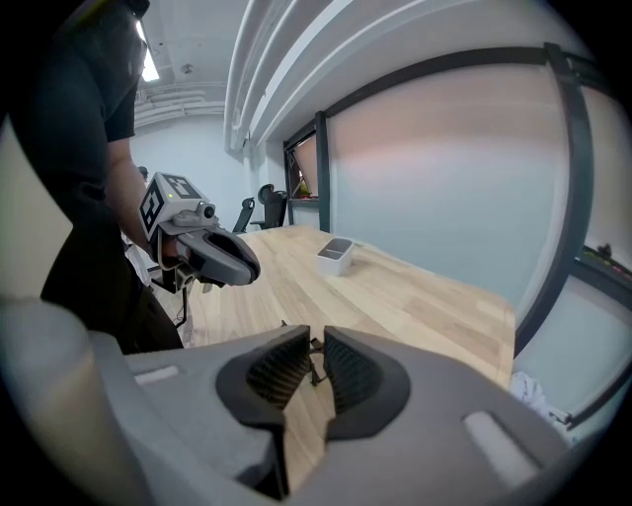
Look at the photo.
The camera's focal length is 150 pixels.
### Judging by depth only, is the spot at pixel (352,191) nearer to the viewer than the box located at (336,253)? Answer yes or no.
no

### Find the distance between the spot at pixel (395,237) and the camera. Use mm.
I'd say 972 millimetres.

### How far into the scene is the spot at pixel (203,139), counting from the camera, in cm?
About 187.2 centimetres.

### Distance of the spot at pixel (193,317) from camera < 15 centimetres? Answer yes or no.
no

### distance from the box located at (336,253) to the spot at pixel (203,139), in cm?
Around 317.9 centimetres.

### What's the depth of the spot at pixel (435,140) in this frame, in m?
Somewhere near 0.560 metres.

